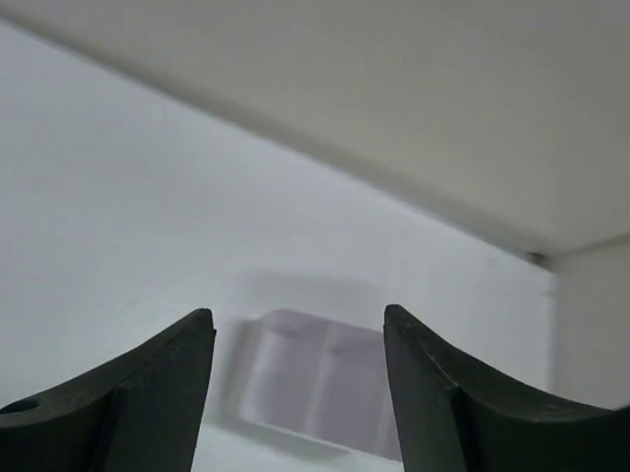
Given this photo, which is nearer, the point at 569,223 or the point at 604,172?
the point at 604,172

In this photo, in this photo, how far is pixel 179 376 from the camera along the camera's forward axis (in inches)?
4.27

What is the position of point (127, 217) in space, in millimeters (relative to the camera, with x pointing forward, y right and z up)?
(430, -174, 17)

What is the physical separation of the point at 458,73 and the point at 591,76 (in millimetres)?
99

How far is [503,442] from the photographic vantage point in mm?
53

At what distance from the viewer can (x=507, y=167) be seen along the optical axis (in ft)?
1.58

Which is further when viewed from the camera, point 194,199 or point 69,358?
point 194,199

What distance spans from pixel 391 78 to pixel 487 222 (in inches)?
10.68

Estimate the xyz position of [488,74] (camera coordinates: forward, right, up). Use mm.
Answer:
(379, 140, 130)

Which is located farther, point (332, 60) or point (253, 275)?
point (253, 275)

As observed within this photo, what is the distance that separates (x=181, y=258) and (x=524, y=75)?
336 mm

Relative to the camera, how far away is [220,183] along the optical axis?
48.3cm

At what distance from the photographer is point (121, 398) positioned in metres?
0.08

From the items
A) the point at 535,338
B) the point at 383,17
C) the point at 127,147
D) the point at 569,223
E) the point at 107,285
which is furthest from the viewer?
the point at 535,338

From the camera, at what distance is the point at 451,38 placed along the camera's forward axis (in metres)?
0.35

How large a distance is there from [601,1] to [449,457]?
0.34 meters

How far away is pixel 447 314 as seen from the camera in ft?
1.84

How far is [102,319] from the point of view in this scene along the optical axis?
0.39m

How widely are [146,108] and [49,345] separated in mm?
245

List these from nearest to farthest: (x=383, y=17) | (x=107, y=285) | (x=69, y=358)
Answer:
1. (x=383, y=17)
2. (x=69, y=358)
3. (x=107, y=285)

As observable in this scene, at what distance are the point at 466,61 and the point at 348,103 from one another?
4.51 inches

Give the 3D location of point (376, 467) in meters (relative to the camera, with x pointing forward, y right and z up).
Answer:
(0.460, 0.063, -0.236)

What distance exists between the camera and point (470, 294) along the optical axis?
0.59 metres
